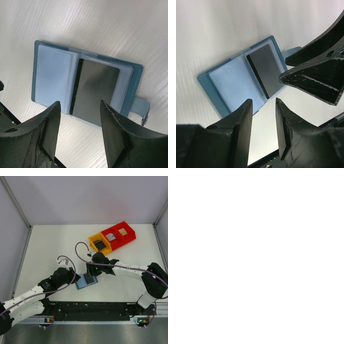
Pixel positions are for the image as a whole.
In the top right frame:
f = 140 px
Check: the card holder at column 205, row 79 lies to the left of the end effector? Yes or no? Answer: Yes
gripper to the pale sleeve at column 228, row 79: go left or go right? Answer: My answer: left.
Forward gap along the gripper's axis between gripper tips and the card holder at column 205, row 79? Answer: About 4.7 centimetres, forward only.
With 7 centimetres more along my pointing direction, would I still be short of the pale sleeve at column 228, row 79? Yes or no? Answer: No
